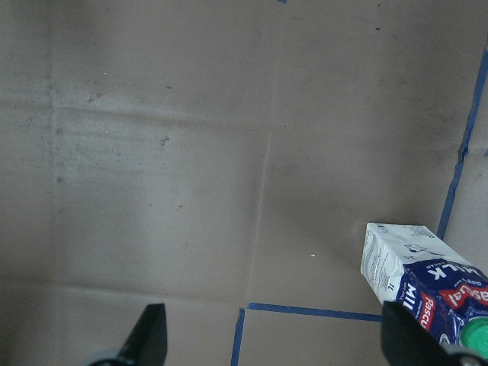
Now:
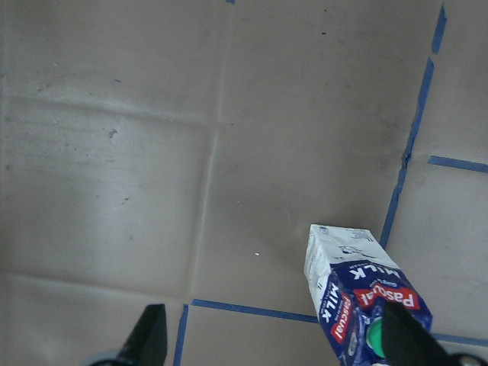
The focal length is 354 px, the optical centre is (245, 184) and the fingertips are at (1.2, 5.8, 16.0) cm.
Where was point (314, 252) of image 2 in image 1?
[377, 252]
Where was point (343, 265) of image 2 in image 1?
[419, 265]
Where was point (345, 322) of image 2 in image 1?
[427, 323]
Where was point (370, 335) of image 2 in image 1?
[464, 336]
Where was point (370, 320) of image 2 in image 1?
[465, 321]
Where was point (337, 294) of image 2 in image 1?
[414, 295]
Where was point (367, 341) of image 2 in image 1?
[461, 343]
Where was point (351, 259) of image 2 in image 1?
[424, 258]
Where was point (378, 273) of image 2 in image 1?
[460, 272]
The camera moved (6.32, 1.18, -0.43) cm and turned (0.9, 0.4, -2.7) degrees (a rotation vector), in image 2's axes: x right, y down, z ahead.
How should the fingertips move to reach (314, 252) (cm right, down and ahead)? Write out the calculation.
Match in image 1: (377, 252)
Lens distortion: small
Without the rotation = (377, 252) rotated by (-0.9, -0.4, 2.7) degrees = (371, 264)
Disparity in x = 371 - 314 = 57 px
Pixels from centre = 371 - 245 = 126 px
Depth = (focal length * move right - pixels from centre * move ahead) / disparity = (354 * 6.32 - 126 * (-0.43)) / 57 = (2237.28 - (-54.18)) / 57 = 2291.46 / 57 = 40.2 cm
Right of the camera = (x - centre x) * depth / focal length = (314 - 245) * 40.2 / 354 = 7.8 cm
Down from the camera = (y - centre y) * depth / focal length = (252 - 184) * 40.2 / 354 = 7.7 cm
From the fingertips = (right, down, depth) - fingertips = (7.8, 7.7, 40.2) - (1.2, 5.8, 16.0) = (6.6, 1.9, 24.2) cm
If I closed now, would that point be between the fingertips? no
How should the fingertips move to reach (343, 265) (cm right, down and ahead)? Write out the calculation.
Match in image 1: (419, 265)
Lens distortion: small
Without the rotation = (419, 265) rotated by (-0.9, -0.4, 2.7) degrees = (412, 279)
Disparity in x = 412 - 343 = 69 px
Pixels from centre = 412 - 245 = 167 px
Depth = (focal length * move right - pixels from centre * move ahead) / disparity = (354 * 6.32 - 167 * (-0.43)) / 69 = (2237.28 - (-71.81)) / 69 = 2309.09 / 69 = 33.5 cm
Right of the camera = (x - centre x) * depth / focal length = (343 - 245) * 33.5 / 354 = 9.3 cm
Down from the camera = (y - centre y) * depth / focal length = (265 - 184) * 33.5 / 354 = 7.7 cm
From the fingertips = (right, down, depth) - fingertips = (9.3, 7.7, 33.5) - (1.2, 5.8, 16.0) = (8.1, 1.9, 17.5) cm
If I closed now, would that point be between the fingertips? no
